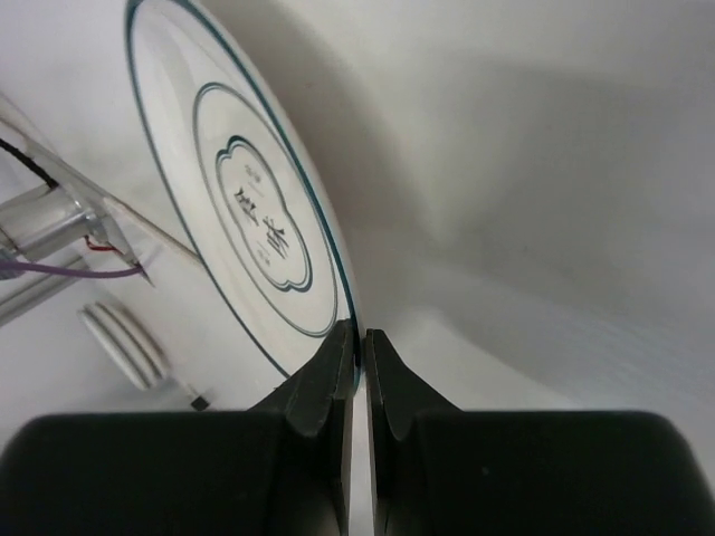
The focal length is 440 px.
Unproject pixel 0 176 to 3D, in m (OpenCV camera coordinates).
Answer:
(-0.528, -0.140, 0.628)

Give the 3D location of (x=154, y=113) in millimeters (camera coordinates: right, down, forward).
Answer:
(-103, -79, 213)

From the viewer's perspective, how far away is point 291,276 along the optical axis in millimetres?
214

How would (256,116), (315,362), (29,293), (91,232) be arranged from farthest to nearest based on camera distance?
(29,293)
(91,232)
(256,116)
(315,362)

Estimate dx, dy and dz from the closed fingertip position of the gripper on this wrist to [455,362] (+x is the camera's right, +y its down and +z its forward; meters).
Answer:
(0.040, 0.016, 0.035)

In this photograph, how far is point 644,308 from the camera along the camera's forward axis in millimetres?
111

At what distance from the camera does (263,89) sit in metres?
0.131

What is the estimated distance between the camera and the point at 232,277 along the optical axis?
0.856ft

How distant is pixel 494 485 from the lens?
0.031 meters

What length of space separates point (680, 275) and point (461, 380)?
105 mm

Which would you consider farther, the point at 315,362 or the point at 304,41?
the point at 304,41

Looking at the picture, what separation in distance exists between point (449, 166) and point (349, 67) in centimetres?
4.1

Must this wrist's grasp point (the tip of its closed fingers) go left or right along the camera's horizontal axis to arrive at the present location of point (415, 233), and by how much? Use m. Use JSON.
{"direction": "right", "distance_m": 0.020}

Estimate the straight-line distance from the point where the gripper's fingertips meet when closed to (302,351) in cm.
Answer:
10.0

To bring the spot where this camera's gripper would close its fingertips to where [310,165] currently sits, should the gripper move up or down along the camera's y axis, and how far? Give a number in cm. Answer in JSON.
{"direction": "up", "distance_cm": 5.5}

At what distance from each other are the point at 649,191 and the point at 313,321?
15.9 centimetres

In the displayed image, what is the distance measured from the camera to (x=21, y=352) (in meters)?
0.761

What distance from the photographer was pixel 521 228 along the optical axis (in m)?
0.121

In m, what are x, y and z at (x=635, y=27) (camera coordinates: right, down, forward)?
(0.049, -0.044, 0.078)

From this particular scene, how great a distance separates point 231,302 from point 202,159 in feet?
0.316

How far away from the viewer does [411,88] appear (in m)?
0.118

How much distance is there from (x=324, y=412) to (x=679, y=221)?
84 millimetres

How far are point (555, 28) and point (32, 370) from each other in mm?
963

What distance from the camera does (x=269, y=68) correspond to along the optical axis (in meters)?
0.151

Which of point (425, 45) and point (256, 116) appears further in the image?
point (256, 116)

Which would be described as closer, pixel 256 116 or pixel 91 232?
pixel 256 116

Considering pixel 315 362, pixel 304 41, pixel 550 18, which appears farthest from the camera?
pixel 304 41
